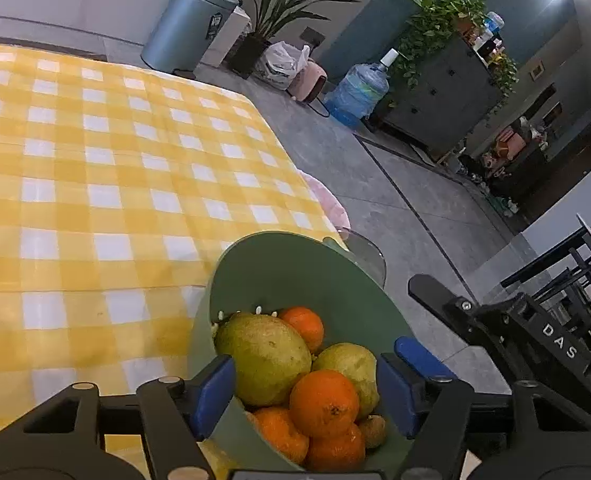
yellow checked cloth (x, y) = 66,168
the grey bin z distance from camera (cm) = 135
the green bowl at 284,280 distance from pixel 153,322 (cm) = 11
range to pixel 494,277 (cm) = 253
